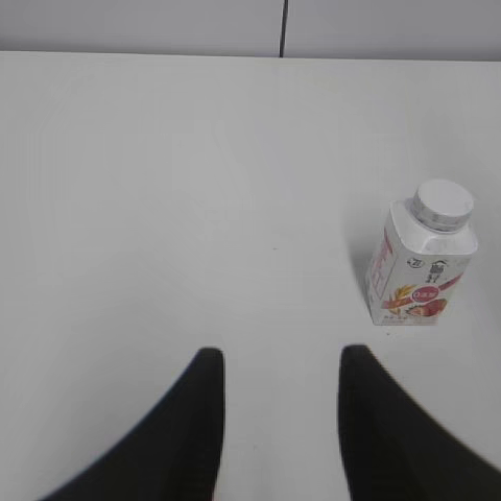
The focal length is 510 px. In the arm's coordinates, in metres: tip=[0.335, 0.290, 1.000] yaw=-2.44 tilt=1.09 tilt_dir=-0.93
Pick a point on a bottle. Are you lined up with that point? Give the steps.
Bottle: pixel (420, 267)
Spot straight below the gripper: below the picture
Offset right in the picture ≈ 0.116 m
Offset up in the picture ≈ 0.165 m
Picture right, in the arm's axes = (cos(yaw), sin(yaw)) = (cos(-2.44), sin(-2.44)) = (-0.764, -0.645)
Picture up, in the arm's axes = (-sin(yaw), cos(yaw)) = (0.645, -0.764)
Move = offset right * picture right + offset up * picture up = 0.116 * (-0.764, -0.645) + 0.165 * (0.645, -0.764) = (0.018, -0.201) m
Target = tip + move = (0.335, 0.290) + (0.018, -0.201) = (0.353, 0.089) m
Length of the move = sqrt(0.018^2 + (-0.201)^2) = 0.202 m
Lined up (within 0.02 m)? 0.202 >= 0.02, so no
